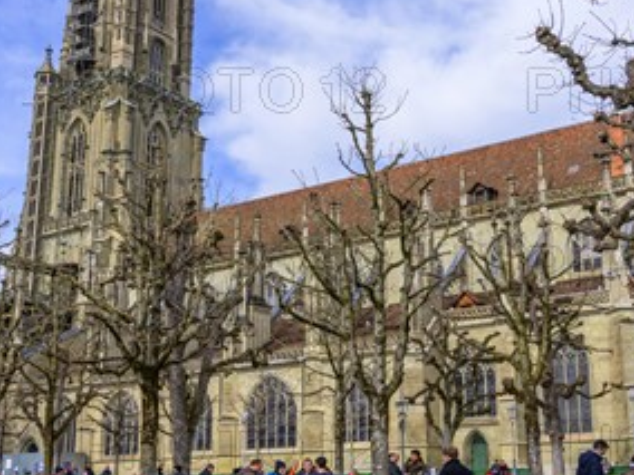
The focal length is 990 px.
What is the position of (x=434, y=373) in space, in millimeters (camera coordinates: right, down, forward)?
(4979, 5758, 42929)

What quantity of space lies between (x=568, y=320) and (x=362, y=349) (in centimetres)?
1534

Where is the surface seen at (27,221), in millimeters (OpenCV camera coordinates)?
(-19869, -1092, 67737)

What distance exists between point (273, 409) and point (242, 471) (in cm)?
3101

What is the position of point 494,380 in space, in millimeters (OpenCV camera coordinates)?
(7587, 6072, 43224)

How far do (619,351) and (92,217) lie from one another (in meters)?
34.8

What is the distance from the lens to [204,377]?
29746 millimetres

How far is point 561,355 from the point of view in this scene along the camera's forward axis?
42391 millimetres

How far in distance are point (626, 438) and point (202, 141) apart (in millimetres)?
38559

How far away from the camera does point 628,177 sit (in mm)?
44065

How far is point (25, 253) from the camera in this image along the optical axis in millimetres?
66667

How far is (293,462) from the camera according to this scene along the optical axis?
47649mm

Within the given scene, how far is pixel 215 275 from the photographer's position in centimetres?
6037

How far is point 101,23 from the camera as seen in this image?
66.9 m

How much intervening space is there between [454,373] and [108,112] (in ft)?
121

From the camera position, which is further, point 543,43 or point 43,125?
point 43,125

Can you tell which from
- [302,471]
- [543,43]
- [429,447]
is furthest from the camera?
[429,447]

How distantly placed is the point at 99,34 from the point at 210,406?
28.7 metres

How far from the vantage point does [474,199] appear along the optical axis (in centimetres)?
5095

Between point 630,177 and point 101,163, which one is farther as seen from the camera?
point 101,163

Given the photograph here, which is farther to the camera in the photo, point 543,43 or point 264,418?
point 264,418

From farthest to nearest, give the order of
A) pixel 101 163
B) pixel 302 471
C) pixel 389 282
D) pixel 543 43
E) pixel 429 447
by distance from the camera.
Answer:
pixel 101 163 → pixel 389 282 → pixel 429 447 → pixel 302 471 → pixel 543 43

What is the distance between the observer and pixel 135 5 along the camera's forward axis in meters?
66.5
